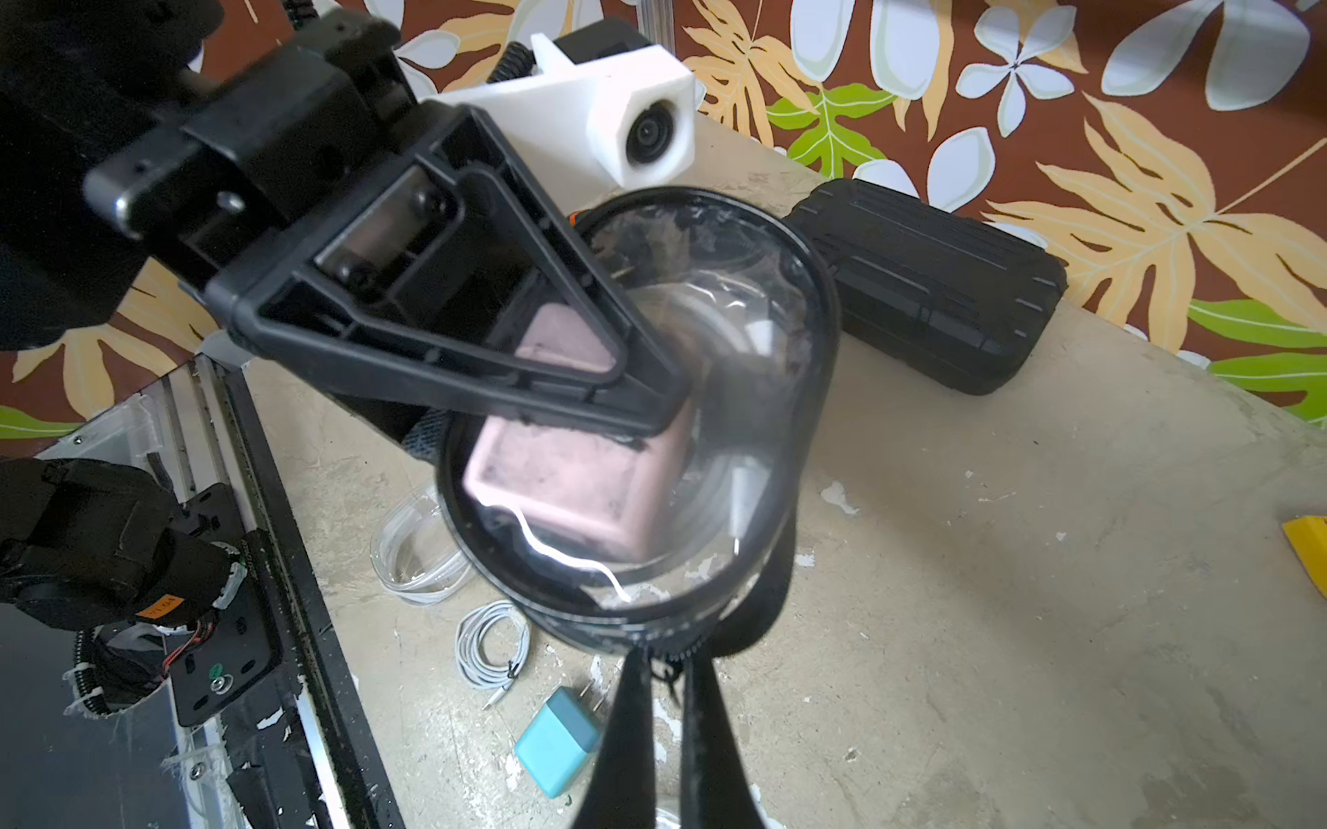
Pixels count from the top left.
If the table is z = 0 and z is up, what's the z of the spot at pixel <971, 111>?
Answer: Approx. 4.4in
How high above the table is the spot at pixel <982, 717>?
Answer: Approx. 0.0in
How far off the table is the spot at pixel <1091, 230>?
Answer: Approx. 2.1in
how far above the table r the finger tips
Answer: Approx. 10.7in
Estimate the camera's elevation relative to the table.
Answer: Approx. 14.9in
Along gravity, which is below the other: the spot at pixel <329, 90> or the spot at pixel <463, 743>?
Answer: The spot at pixel <463, 743>
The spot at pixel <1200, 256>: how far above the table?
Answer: Approx. 2.7in
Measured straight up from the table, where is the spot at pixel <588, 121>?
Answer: Approx. 12.0in
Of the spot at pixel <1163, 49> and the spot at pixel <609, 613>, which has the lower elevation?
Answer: The spot at pixel <1163, 49>
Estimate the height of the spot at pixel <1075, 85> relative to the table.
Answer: Approx. 6.0in
